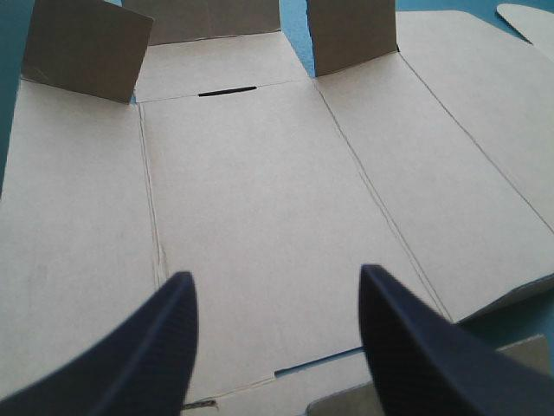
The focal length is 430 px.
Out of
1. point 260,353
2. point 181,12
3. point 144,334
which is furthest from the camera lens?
point 181,12

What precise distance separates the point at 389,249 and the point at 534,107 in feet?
0.786

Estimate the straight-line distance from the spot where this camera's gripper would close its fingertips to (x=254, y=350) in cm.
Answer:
16.7

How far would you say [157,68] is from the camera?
468 mm

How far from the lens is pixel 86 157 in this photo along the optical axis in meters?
0.379

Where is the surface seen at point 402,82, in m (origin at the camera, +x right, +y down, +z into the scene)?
(0.136, -0.110, 0.455)

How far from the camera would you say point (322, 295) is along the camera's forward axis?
0.295m

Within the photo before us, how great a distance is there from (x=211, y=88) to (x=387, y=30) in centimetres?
20.3

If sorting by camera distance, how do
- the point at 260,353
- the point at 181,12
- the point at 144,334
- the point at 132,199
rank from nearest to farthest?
the point at 144,334 < the point at 260,353 < the point at 132,199 < the point at 181,12

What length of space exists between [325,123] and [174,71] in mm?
178

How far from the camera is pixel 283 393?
0.255 m

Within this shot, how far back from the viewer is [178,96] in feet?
1.437

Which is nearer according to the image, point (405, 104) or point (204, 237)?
point (204, 237)

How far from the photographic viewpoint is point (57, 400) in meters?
0.063

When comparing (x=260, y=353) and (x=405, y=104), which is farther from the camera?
(x=405, y=104)

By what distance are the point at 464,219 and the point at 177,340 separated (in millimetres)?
296

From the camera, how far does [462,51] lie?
0.494 m

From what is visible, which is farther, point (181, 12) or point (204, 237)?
point (181, 12)

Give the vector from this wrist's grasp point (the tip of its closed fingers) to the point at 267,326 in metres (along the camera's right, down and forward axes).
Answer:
(-0.005, 0.060, 0.161)

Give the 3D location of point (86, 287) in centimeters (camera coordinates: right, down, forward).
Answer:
(-12.8, 6.9, 29.6)

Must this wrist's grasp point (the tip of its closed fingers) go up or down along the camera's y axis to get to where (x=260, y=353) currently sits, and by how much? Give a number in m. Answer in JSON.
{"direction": "down", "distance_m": 0.073}

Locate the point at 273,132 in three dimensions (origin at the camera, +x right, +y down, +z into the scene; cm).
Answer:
(-0.1, -5.2, 40.4)

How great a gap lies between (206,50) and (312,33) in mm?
130

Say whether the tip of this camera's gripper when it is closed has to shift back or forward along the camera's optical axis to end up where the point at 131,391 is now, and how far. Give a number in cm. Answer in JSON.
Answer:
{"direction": "back", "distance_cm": 5.1}

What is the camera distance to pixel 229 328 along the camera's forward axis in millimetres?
280

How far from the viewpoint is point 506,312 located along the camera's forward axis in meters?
0.289

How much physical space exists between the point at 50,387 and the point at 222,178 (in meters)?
0.300
